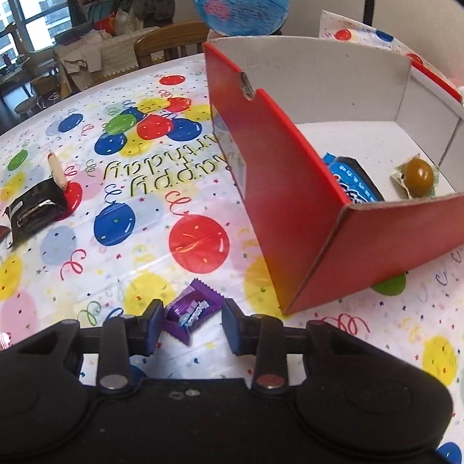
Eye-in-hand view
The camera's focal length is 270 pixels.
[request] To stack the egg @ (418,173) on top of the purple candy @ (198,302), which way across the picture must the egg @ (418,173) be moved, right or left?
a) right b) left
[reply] b
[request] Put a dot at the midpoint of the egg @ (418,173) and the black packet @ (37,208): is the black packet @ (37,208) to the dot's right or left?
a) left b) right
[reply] a
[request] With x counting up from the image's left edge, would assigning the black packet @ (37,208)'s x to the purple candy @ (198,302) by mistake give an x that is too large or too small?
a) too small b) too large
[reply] a
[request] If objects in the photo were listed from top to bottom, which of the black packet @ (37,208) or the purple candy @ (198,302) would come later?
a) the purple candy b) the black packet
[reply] a
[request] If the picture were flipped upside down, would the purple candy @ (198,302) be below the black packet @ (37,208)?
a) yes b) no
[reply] b
